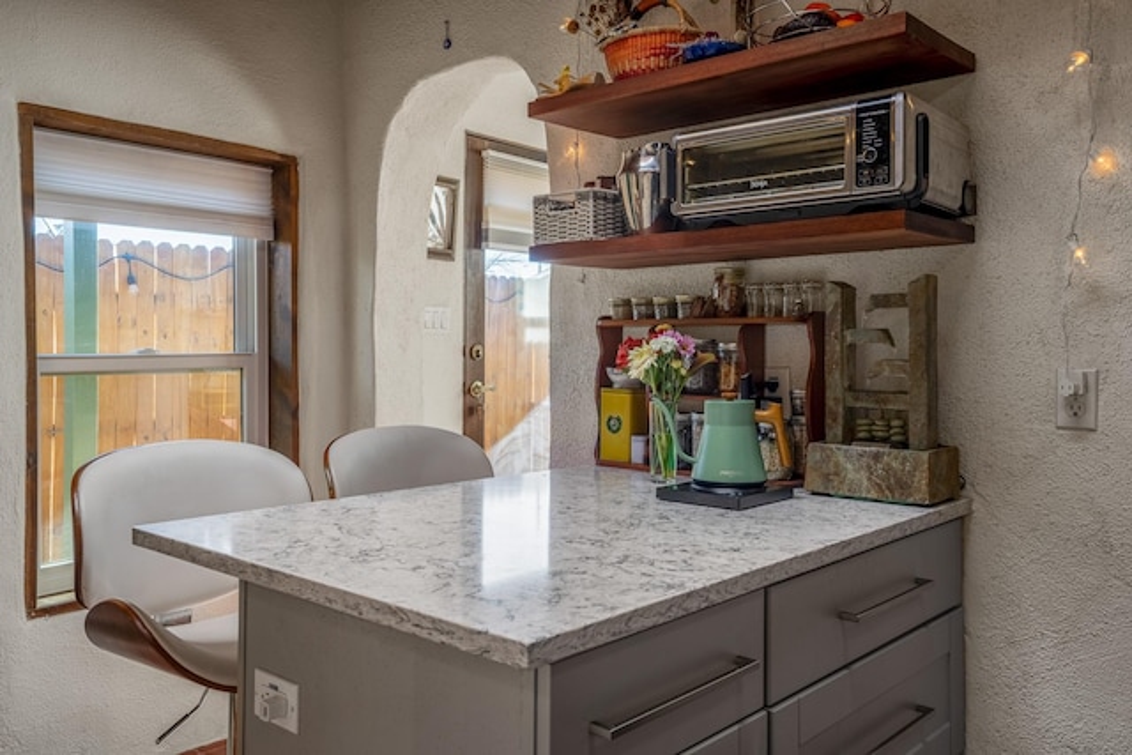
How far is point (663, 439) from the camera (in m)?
2.086
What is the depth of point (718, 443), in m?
1.861
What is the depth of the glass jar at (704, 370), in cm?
223.0
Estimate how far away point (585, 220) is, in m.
2.234
